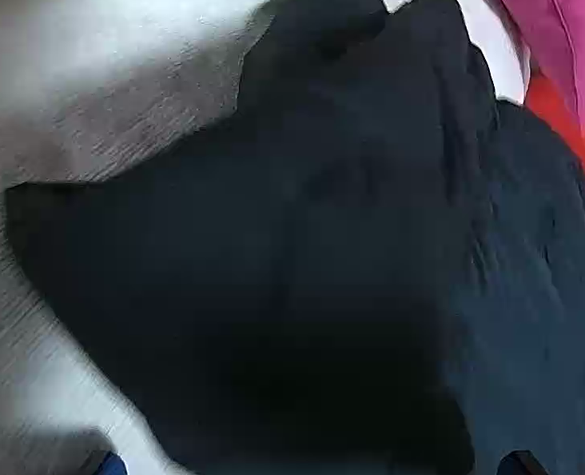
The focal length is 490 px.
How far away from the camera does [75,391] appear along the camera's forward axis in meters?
0.106

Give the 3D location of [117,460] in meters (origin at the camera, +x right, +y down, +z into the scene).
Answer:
(-0.041, 0.050, 0.100)

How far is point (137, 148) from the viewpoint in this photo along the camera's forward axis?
0.436 feet

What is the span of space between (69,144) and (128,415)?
71 millimetres

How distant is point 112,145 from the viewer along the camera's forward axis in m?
0.126

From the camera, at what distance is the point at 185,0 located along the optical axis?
0.158 metres

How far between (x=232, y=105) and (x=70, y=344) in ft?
0.325

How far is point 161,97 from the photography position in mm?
143

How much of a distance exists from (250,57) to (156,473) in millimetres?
147

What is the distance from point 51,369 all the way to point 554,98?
72.2cm

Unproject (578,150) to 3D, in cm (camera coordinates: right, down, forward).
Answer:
(42.4, -14.7, 64.5)

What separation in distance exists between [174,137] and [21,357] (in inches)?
3.08

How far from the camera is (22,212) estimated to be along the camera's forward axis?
10.2 centimetres

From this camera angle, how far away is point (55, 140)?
4.42 inches

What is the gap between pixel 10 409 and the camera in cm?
9.2

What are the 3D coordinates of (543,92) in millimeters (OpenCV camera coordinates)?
(354, -222, 624)

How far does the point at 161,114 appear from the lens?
0.142 meters

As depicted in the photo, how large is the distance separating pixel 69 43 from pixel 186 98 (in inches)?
1.74
